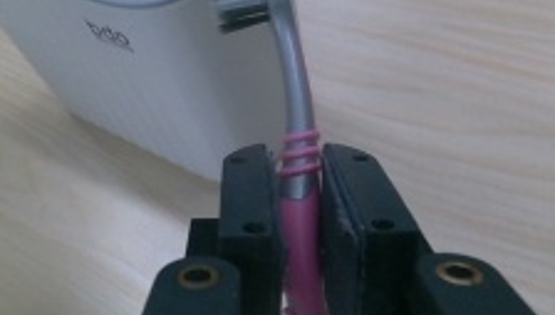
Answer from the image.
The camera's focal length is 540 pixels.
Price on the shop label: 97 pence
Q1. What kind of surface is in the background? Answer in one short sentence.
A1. It is a light surface with a wood-grain look.

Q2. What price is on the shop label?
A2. 97 pence

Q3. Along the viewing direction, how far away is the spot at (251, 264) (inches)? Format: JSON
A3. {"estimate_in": 3.0}

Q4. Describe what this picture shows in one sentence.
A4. A pink and grey toothbrush is held upright between two jaws, with a white box-like object behind it.

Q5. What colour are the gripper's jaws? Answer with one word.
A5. Black

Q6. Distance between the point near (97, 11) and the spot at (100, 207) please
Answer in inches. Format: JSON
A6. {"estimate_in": 4.5}

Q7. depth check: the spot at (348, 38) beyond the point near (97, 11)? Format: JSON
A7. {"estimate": true}

